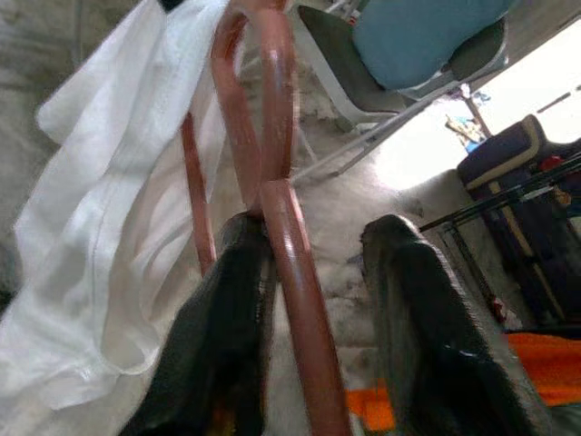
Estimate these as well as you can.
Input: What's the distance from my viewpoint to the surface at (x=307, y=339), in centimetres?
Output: about 7.5 cm
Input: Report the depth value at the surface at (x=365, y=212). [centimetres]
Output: about 140.2 cm
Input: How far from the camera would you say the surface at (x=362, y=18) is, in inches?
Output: about 40.2 in
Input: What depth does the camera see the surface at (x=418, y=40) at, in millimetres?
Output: about 961 mm
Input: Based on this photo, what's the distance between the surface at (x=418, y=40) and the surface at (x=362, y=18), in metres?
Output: about 0.172 m
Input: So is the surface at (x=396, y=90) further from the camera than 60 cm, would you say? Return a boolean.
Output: true
